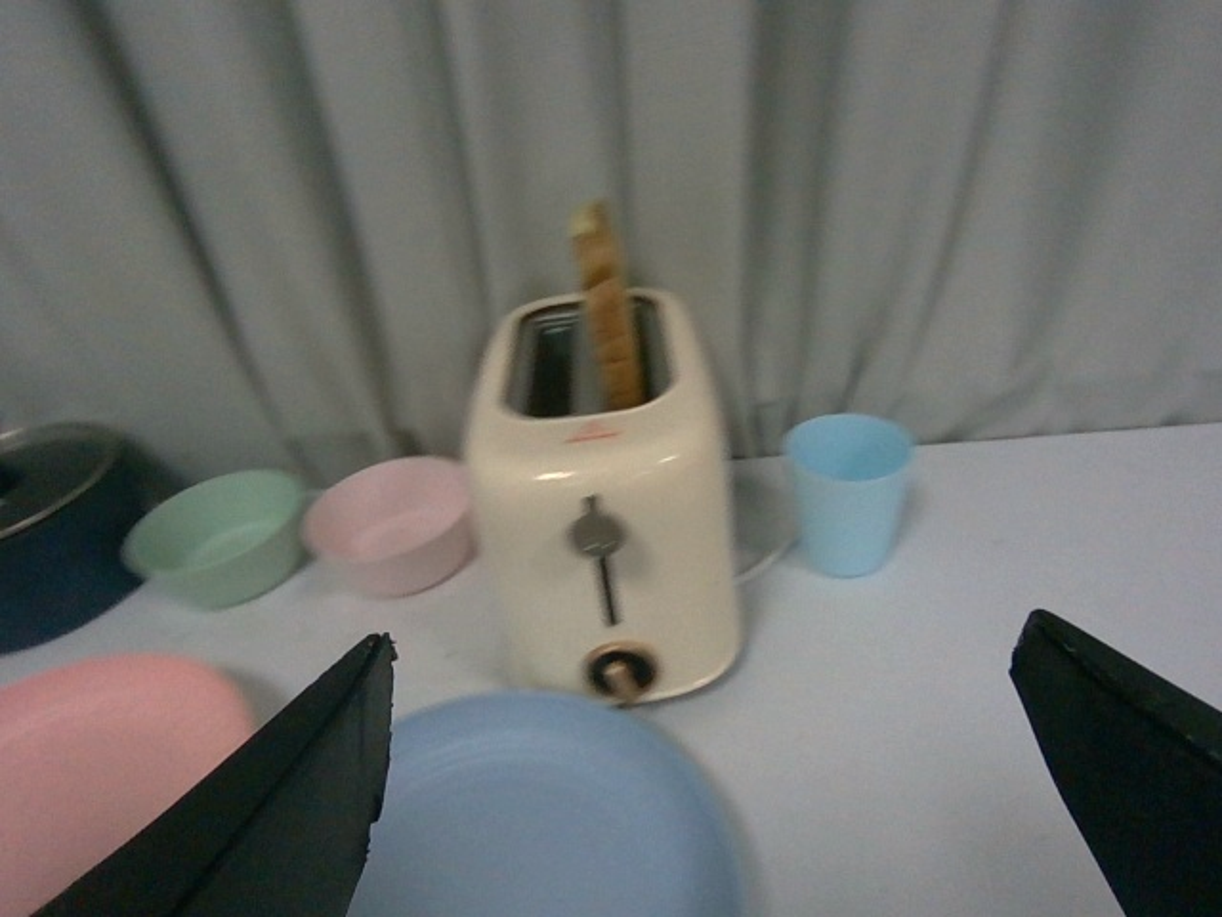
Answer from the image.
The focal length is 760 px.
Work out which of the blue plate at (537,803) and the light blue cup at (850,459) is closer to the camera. blue plate
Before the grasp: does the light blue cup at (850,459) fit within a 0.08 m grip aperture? yep
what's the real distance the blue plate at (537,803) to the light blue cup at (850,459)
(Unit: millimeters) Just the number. 278
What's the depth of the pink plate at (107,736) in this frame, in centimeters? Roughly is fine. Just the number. 43
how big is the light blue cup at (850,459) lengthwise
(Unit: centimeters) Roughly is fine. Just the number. 10
